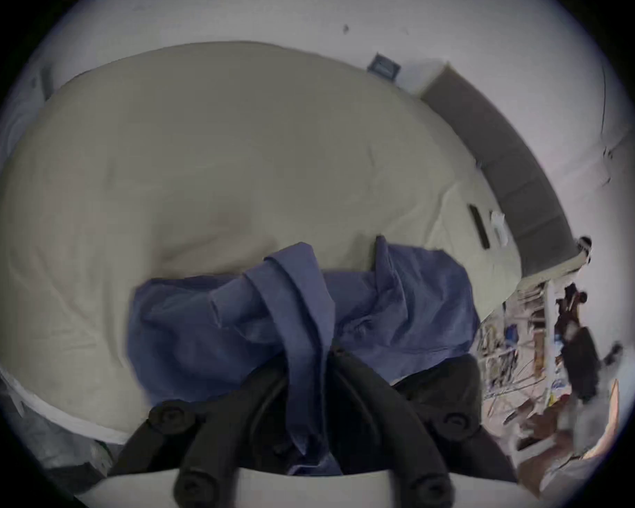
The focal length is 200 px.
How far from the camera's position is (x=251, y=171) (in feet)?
0.757

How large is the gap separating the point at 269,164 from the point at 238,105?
0.164m

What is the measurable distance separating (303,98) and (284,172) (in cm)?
24.8

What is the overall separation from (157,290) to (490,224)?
2.743 ft

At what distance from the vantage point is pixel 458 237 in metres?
0.373

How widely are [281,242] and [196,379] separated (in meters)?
0.160

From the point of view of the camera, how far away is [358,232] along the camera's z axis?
25.9 centimetres

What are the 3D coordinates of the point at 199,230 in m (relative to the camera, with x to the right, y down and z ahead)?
(-0.124, -0.025, 0.182)

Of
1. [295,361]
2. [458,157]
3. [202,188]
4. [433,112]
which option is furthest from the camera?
[433,112]

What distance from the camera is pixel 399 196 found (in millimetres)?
327

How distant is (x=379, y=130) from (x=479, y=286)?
440 millimetres

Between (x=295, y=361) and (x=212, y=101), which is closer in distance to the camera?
(x=295, y=361)

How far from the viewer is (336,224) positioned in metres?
0.250

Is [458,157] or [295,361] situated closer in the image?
[295,361]

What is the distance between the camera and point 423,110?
2.205 feet

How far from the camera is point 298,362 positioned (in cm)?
7.9

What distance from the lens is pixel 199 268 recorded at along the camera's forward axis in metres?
0.171

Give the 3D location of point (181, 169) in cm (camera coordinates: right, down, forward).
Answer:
(-17.0, -10.7, 19.4)

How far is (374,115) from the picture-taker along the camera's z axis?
42.9 cm

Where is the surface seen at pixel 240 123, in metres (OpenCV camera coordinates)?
(-0.122, -0.209, 0.254)

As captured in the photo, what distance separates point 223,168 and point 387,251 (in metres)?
0.238

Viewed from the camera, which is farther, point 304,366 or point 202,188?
point 202,188

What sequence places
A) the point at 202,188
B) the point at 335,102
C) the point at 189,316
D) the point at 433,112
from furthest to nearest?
the point at 433,112, the point at 335,102, the point at 202,188, the point at 189,316
